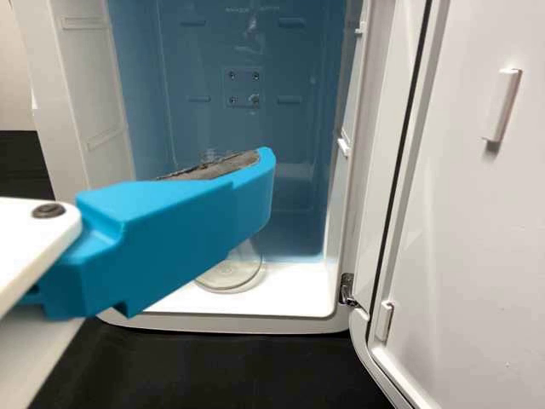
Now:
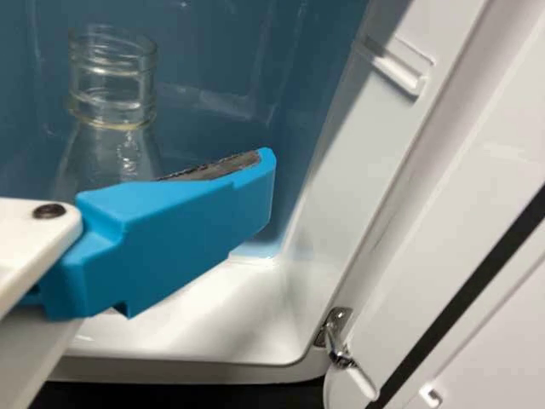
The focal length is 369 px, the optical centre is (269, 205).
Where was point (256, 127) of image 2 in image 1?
[303, 183]
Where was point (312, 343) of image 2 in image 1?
[338, 301]
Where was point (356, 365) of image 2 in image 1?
[358, 305]
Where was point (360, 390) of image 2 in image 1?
[362, 318]
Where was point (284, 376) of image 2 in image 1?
[326, 328]
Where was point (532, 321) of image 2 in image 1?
[409, 248]
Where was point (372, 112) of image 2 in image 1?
[341, 166]
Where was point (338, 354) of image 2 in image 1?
[348, 299]
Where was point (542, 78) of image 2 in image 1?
[383, 144]
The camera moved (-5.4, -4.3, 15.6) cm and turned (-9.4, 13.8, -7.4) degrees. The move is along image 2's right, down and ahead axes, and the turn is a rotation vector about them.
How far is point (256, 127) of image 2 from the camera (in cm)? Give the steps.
Match in image 1: (303, 183)
Lens distortion: small
With the camera's turn undone = (303, 183) rotated by (9.4, -13.8, 7.4) degrees = (220, 120)
Disparity in x = 220 - 256 = -36 px
Pixels from centre = 220 - 269 = -49 px
Depth = (focal length * move right - pixels from centre * move ahead) / disparity = (369 * (-5.4) - (-49) * 15.6) / (-36) = (-1992.6 - (-764.4)) / (-36) = -1228.2 / (-36) = 34.1 cm
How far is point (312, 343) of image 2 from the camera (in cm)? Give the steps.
Match in image 1: (338, 301)
Lens distortion: small
With the camera's turn undone = (338, 301) rotated by (9.4, -13.8, 7.4) degrees = (239, 240)
Disparity in y = 240 - 343 = -103 px
Pixels from centre = 240 - 205 = 35 px
Depth = (focal length * move down - pixels from centre * move ahead) / disparity = (369 * (-4.3) - 35 * 15.6) / (-103) = (-1586.7 - 546) / (-103) = -2132.7 / (-103) = 20.7 cm
